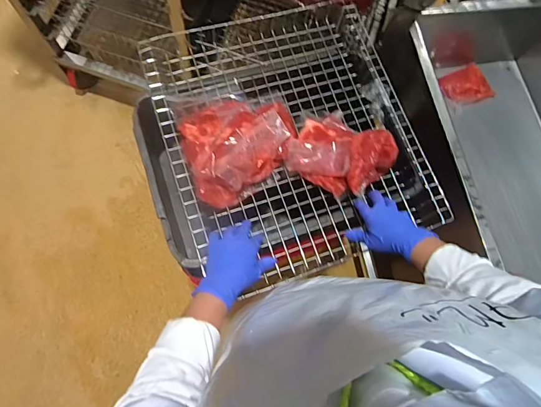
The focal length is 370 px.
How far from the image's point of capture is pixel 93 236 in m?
1.38

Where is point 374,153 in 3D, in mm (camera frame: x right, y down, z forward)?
(185, -88, 659)

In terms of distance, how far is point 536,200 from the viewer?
3.361ft

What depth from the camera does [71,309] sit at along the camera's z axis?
1.29 m

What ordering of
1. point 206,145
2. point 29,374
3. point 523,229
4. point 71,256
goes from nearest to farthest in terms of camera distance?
1. point 206,145
2. point 523,229
3. point 29,374
4. point 71,256

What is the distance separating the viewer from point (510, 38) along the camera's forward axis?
3.639 ft

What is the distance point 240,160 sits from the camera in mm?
642

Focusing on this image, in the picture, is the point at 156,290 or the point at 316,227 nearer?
the point at 316,227

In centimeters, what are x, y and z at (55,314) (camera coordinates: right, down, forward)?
(-74.5, 38.4, 128.3)

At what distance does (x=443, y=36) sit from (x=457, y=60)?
3.17 inches

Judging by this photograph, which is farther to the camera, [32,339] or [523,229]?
[32,339]

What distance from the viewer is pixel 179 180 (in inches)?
24.75

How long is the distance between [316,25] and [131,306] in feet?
3.55

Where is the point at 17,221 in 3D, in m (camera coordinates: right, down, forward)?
(-0.950, 0.067, 1.386)

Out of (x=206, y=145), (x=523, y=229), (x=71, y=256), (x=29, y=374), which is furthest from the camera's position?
(x=71, y=256)

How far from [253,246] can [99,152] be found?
1.13m

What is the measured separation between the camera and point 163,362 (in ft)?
1.38

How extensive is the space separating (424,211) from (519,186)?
0.51 metres

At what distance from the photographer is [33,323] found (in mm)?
1262

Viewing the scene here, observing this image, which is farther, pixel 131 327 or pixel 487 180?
pixel 131 327

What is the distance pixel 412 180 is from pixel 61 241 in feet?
4.12

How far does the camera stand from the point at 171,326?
1.499 feet

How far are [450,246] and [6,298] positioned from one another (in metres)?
1.44
